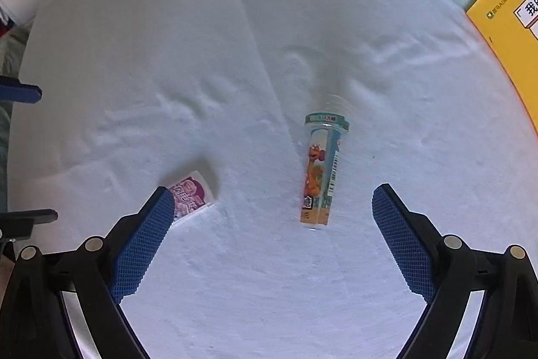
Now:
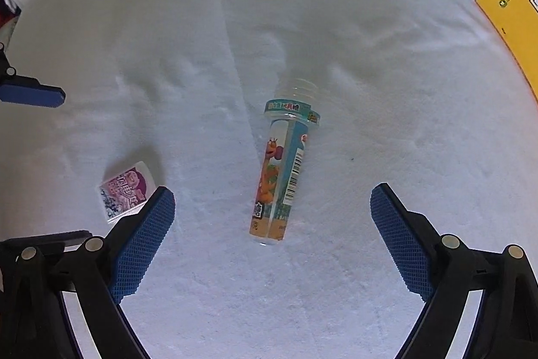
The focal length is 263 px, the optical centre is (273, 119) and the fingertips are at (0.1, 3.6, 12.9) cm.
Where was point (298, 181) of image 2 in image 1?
[336, 177]
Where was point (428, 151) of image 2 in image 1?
[432, 148]
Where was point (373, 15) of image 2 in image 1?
[379, 33]
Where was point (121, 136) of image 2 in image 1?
[170, 149]
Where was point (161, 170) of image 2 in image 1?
[215, 177]
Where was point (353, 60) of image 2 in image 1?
[367, 75]
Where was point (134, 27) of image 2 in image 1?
[166, 46]
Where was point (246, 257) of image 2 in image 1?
[297, 244]
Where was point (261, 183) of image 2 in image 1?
[308, 180]
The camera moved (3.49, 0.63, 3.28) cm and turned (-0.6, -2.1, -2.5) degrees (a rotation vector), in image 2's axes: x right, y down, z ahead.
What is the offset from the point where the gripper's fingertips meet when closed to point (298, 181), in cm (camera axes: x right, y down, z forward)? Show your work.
Same point in image 1: (336, 177)
Lens distortion: small
Without the rotation = (336, 177) rotated by (0.6, 2.1, 2.5) degrees = (344, 178)
Disparity in x = 344 - 298 = 46 px
Pixels from centre = 344 - 273 = 71 px
Depth = (focal length * move right - pixels from centre * move ahead) / disparity = (263 * 3.49 - 71 * 3.28) / 46 = (917.87 - 232.88) / 46 = 684.99 / 46 = 14.9 cm
Right of the camera = (x - centre x) * depth / focal length = (298 - 273) * 14.9 / 263 = 1.4 cm
Down from the camera = (y - centre y) * depth / focal length = (181 - 119) * 14.9 / 263 = 3.5 cm
From the fingertips = (right, down, depth) - fingertips = (1.4, 3.5, 14.9) - (0.1, 3.6, 12.9) = (1.3, -0.1, 2.0) cm
Between the fingers? no
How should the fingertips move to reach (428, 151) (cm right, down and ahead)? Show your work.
Same point in image 1: (432, 148)
Lens distortion: too large to triangulate
Depth by eye ≈ 16.1 cm
Right of the camera ≈ 10.9 cm
Down from the camera ≈ 2.3 cm
From the fingertips = (right, down, depth) - fingertips = (10.9, 2.3, 16.1) - (0.1, 3.6, 12.9) = (10.8, -1.3, 3.2) cm
Between the fingers? no
